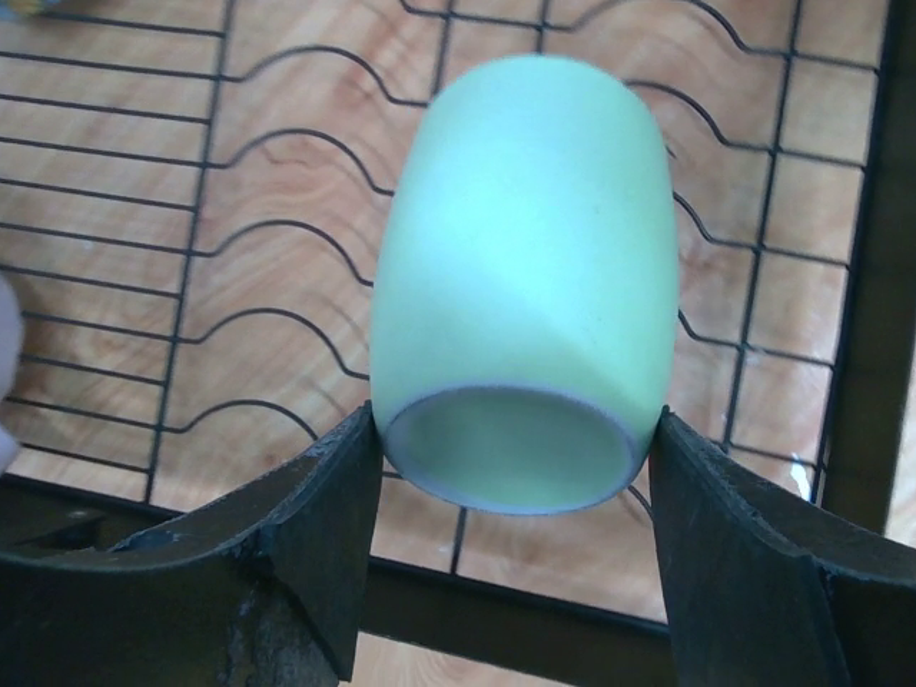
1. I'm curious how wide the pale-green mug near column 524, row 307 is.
2.5 inches
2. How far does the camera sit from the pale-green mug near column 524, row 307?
4.4 inches
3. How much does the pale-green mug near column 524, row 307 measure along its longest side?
4.1 inches
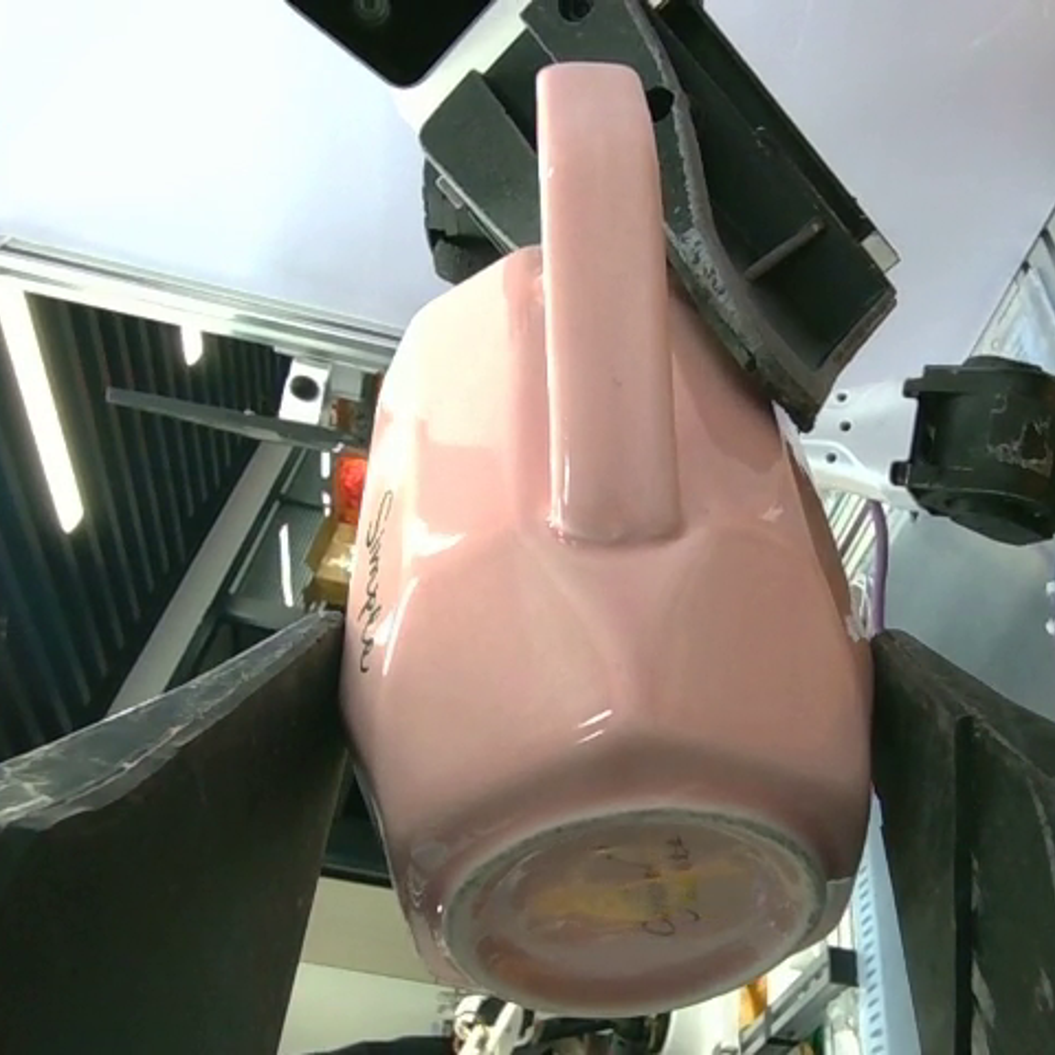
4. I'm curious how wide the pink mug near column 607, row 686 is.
2.6 inches
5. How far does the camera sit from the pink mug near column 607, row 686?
4.1 inches
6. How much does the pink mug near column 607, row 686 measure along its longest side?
4.4 inches
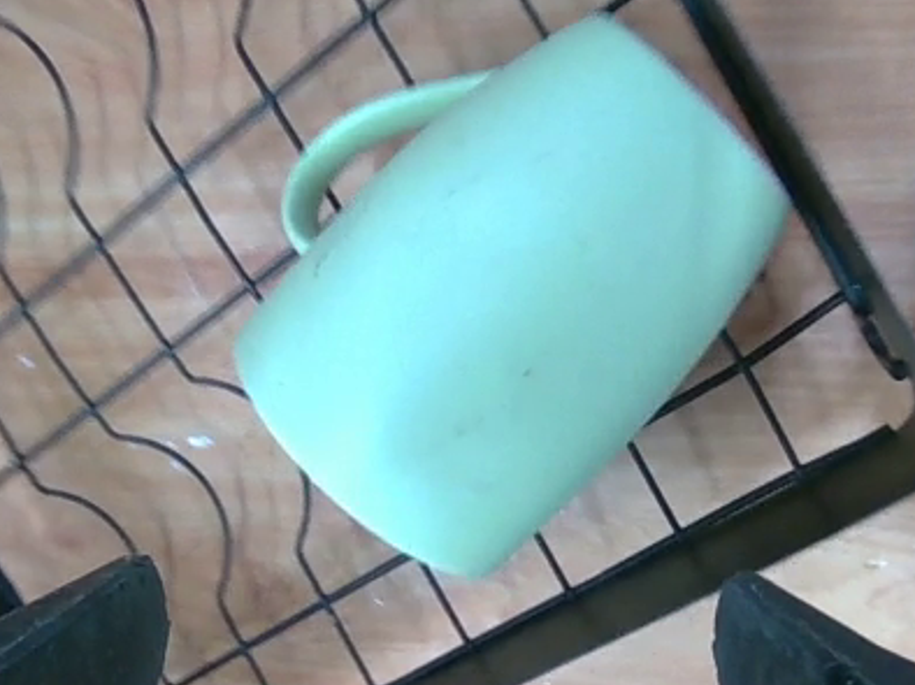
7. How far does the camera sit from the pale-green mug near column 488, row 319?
7.3 inches
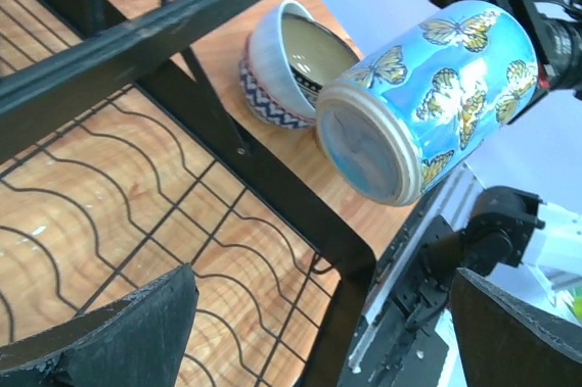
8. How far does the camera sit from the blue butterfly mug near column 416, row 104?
9.1 inches
